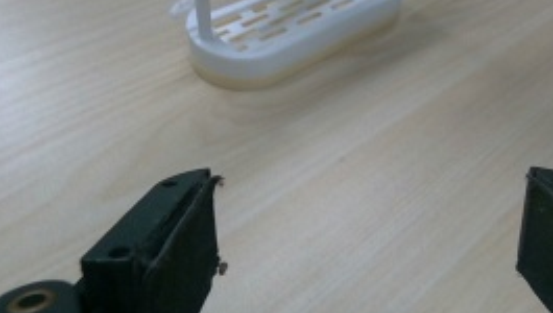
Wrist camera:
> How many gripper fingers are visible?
Two
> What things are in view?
A white slotted rack, a wooden surface and black gripper fingers
> Which is further off, pixel x=522, y=23 or pixel x=324, y=149?
pixel x=522, y=23
> Depth of pixel x=76, y=222 from the viewer, in centimeters?
21.8
> Could you check which is nearer to the camera, pixel x=364, y=207 or pixel x=201, y=36?
pixel x=364, y=207
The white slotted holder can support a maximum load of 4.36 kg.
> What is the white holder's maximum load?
4.36 kg
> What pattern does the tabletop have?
It has a light wood grain with fine streaks.
> Is it pixel x=1, y=236 or pixel x=309, y=59 that's farther from the camera?
pixel x=309, y=59
